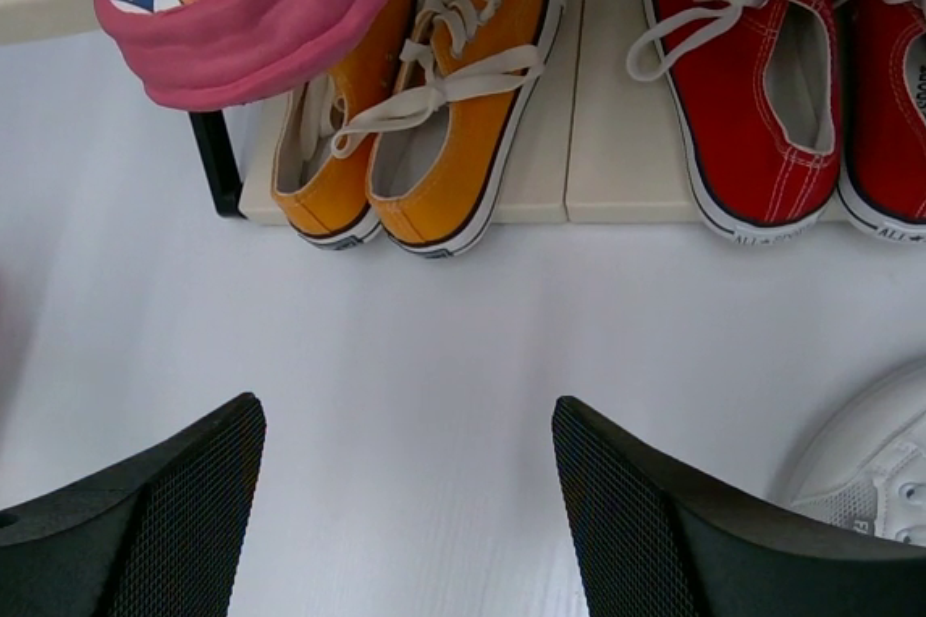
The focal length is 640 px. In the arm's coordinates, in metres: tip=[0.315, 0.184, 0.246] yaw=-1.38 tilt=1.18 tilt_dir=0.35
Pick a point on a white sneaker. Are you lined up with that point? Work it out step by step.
White sneaker: at (860, 478)
Spot straight below the gripper: (559, 470)
Gap right in the image: about 0.136 m
Gap up in the image: about -0.009 m
Image right, in the arm's axes = (cos(yaw), sin(yaw)) = (cos(-1.38), sin(-1.38)) = (0.190, -0.982)
Image up, in the arm's axes = (-sin(yaw), cos(yaw)) = (0.982, 0.190)
Move = gap right * image right + gap up * image up = 0.136 * (0.190, -0.982) + (-0.009) * (0.982, 0.190) = (0.017, -0.135) m
Target = tip + move = (0.315, 0.184) + (0.017, -0.135) = (0.332, 0.049) m
Length of the move = sqrt(0.017^2 + (-0.135)^2) = 0.136 m
Lined up (within 0.02 m)? 0.136 >= 0.02, so no
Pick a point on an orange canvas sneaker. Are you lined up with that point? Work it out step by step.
Orange canvas sneaker: at (319, 186)
Spot straight below the gripper: (559, 470)
Gap right in the image: about -0.109 m
Gap up in the image: about 0.149 m
Image right, in the arm's axes = (cos(yaw), sin(yaw)) = (cos(-1.38), sin(-1.38)) = (0.190, -0.982)
Image up, in the arm's axes = (-sin(yaw), cos(yaw)) = (0.982, 0.190)
Move = gap right * image right + gap up * image up = -0.109 * (0.190, -0.982) + 0.149 * (0.982, 0.190) = (0.126, 0.135) m
Target = tip + move = (0.315, 0.184) + (0.126, 0.135) = (0.441, 0.319) m
Length of the move = sqrt(0.126^2 + 0.135^2) = 0.185 m
Lined up (within 0.02 m)? 0.185 >= 0.02, so no
